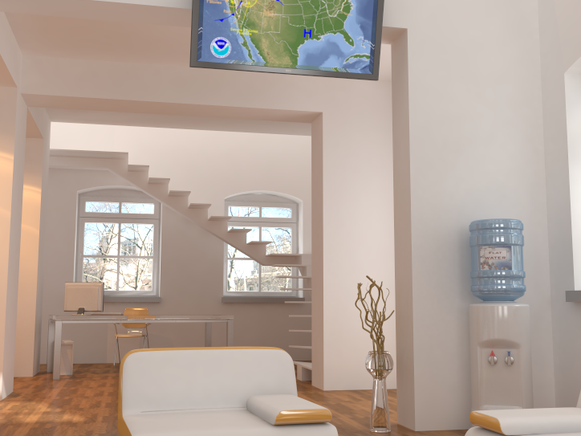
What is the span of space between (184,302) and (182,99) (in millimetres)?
4499

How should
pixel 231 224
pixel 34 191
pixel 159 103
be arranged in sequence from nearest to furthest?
pixel 159 103
pixel 34 191
pixel 231 224

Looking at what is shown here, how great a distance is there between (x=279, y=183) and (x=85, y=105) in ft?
15.2

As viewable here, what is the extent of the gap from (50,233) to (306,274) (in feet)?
13.1

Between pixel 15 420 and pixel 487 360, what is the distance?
3564 mm

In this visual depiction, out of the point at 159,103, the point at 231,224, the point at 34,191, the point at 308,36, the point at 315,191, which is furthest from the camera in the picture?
the point at 231,224

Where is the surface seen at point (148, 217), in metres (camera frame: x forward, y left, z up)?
(11.50, 2.29, 0.01)

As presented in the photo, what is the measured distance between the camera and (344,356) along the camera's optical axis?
7552 mm

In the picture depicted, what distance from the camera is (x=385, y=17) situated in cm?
542

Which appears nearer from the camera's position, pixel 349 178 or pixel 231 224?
pixel 349 178

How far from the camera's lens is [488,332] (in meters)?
4.88

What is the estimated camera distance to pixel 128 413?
11.4 feet

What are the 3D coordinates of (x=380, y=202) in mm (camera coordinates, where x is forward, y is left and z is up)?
(7845, -994, 168)

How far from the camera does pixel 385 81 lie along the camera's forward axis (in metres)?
8.03

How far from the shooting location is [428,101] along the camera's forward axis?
5.42 metres

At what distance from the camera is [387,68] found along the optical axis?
7594 millimetres

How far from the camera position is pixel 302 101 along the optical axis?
7.78 meters

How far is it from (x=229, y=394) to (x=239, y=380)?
9 cm

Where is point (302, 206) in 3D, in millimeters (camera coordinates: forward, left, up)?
(11802, -193, 187)

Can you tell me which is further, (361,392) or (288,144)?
(288,144)

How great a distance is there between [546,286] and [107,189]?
25.5 ft

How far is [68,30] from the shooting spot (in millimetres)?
6543

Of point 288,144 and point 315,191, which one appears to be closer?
point 315,191
